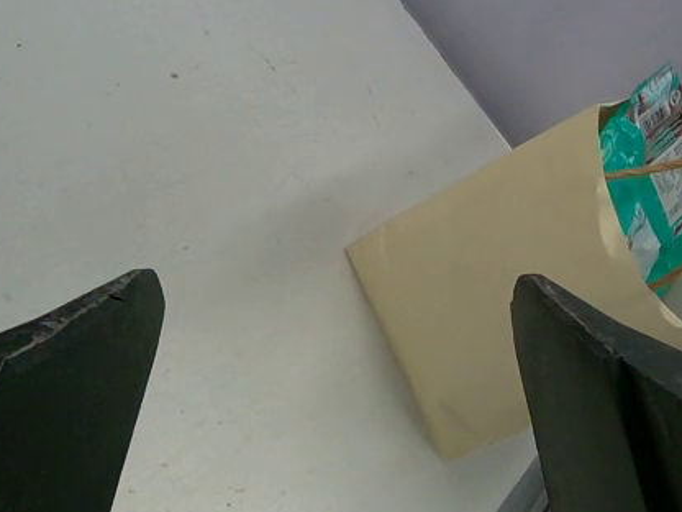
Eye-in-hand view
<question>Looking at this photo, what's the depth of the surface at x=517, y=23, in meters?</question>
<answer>0.812 meters</answer>
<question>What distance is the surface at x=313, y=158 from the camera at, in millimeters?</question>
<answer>632 millimeters</answer>
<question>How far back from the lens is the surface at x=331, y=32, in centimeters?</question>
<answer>73.5 centimeters</answer>
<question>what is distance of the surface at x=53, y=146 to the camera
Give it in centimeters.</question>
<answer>49.1 centimeters</answer>
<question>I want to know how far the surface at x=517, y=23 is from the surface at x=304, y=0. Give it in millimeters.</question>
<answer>284 millimeters</answer>
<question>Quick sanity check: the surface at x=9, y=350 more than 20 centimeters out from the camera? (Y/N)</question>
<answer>N</answer>
